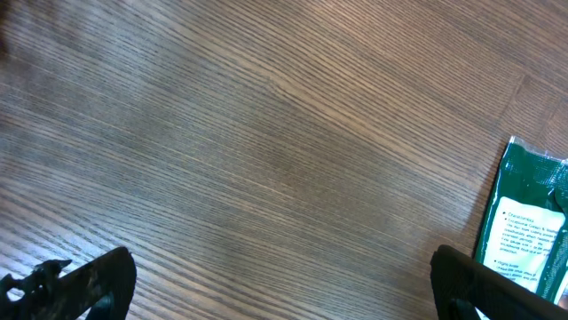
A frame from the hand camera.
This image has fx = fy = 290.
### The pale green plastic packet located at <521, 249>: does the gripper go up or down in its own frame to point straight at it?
down

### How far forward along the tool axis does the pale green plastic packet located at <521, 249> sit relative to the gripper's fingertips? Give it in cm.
10 centimeters

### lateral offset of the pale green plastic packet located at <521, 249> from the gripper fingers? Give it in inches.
right by 7 inches

